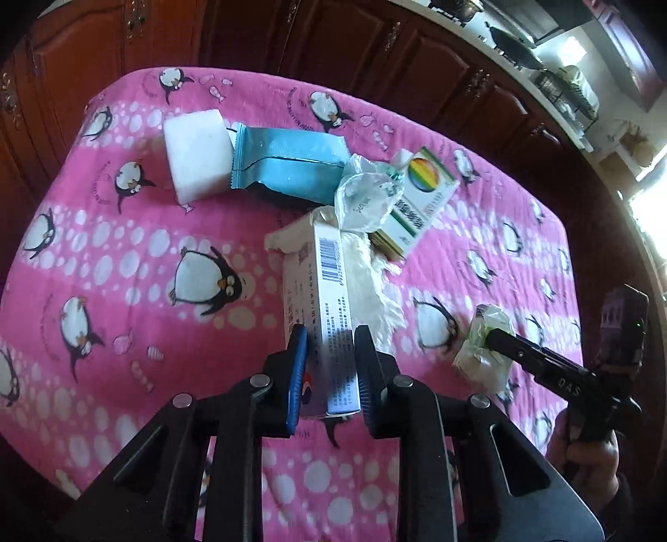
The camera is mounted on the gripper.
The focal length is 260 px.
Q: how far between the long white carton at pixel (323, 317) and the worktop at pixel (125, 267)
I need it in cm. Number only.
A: 15.4
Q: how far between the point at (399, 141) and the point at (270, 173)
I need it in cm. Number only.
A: 17.6
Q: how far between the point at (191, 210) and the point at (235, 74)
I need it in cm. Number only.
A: 18.0
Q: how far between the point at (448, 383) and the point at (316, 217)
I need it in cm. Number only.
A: 17.4
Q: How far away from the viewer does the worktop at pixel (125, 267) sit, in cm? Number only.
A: 14.7
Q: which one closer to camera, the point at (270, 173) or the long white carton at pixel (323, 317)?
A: long white carton at pixel (323, 317)
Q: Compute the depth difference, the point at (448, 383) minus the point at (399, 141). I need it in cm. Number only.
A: -7.8
